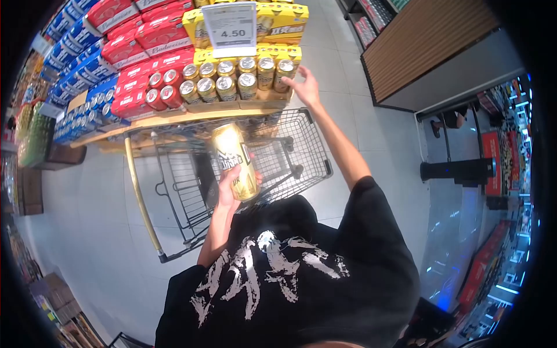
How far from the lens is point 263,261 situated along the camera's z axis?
330 mm

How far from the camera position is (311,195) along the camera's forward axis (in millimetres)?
1508

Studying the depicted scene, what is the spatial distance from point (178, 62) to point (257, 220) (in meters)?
0.632

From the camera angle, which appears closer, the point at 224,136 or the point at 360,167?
the point at 224,136

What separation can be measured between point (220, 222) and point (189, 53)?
59.9cm

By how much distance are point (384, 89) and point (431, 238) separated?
75.17 inches

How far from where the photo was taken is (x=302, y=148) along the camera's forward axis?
39.91 inches

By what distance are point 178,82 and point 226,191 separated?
44.8 cm

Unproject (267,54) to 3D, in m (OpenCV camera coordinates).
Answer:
(-0.019, -0.414, 0.521)

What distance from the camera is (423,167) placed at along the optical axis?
4.787 ft

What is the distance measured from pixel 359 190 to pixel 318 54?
2218 millimetres

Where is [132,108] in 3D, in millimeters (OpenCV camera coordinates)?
(-545, -249, 499)

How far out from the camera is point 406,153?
58.95 inches

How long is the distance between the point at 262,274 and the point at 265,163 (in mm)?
796

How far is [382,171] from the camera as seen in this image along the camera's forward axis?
165.9cm

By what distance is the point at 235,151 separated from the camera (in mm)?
353

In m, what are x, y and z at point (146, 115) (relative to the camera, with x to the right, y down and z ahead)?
(-0.531, -0.242, 0.583)

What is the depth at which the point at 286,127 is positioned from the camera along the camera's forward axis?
1008mm

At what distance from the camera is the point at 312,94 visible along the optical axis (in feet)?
1.419
